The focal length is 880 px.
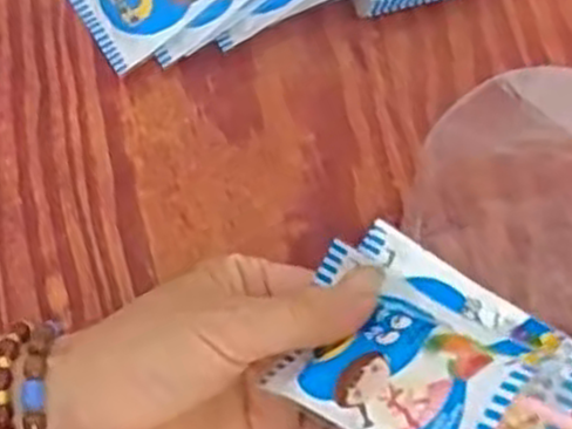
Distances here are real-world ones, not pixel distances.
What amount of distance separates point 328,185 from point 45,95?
141 mm

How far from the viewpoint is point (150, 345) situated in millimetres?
307

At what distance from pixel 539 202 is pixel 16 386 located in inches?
9.68

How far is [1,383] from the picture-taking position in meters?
0.298

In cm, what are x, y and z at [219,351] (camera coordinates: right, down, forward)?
(-2.4, 4.7, 30.9)

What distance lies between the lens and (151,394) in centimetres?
30.6

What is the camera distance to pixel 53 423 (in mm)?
300

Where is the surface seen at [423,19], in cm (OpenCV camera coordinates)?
(6.8, -9.9, 44.8)

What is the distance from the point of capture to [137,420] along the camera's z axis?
12.09 inches

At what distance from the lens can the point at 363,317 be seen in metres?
0.308

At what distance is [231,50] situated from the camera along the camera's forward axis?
0.422 metres

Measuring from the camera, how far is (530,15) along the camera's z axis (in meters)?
0.451

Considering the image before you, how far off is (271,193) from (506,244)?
4.22 inches

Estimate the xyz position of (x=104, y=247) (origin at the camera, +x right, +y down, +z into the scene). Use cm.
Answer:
(-8.3, 1.5, 39.7)

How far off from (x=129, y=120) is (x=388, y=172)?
0.124 metres

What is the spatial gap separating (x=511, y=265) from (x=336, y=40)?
0.131 metres

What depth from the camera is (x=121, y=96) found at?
0.413 meters

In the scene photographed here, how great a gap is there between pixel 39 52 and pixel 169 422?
0.198m
